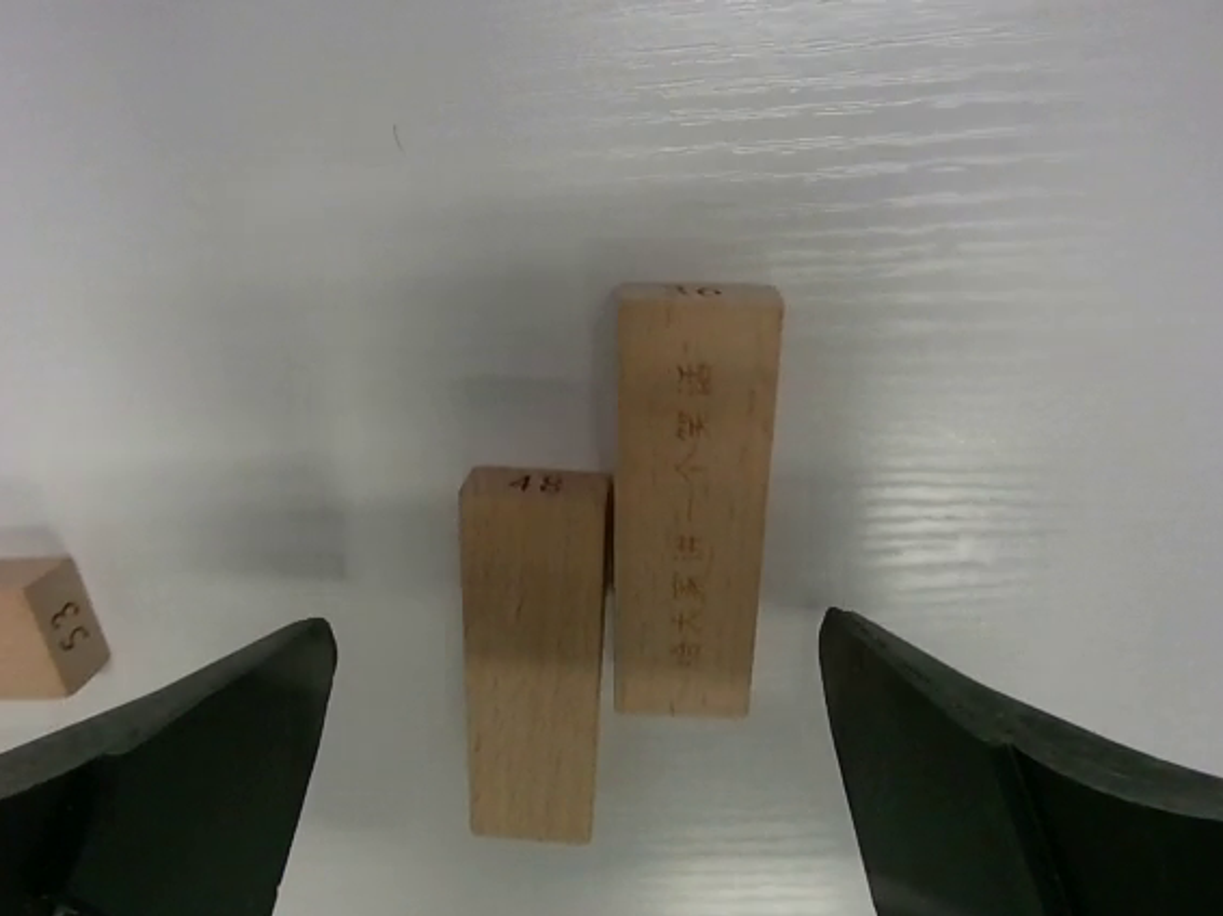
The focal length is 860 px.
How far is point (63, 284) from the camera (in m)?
0.144
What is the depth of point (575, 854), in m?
0.192
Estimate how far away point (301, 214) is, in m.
0.136
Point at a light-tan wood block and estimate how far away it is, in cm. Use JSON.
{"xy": [3, 627], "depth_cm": 15.7}
